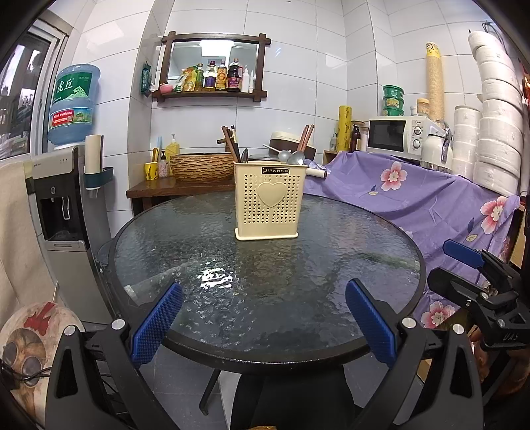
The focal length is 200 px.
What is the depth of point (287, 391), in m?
0.20
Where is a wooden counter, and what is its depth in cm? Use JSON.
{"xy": [156, 189], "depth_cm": 85.9}
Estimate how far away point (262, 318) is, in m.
0.22
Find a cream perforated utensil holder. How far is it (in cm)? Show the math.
Pixel: (270, 200)
Edges: (235, 201), (301, 200)
Size in pixels = sqrt((301 - 235)^2 + (201 - 200)^2) = 66 px
Physical size ≈ 13.2 cm
Distance = focal length * physical size / size in pixels = 200 * 13.2 / 66 = 40.0 cm
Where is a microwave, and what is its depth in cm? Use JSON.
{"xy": [394, 136], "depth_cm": 89.5}
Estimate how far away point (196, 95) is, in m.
1.08
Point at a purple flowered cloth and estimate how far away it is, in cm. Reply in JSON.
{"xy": [414, 205], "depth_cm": 67.1}
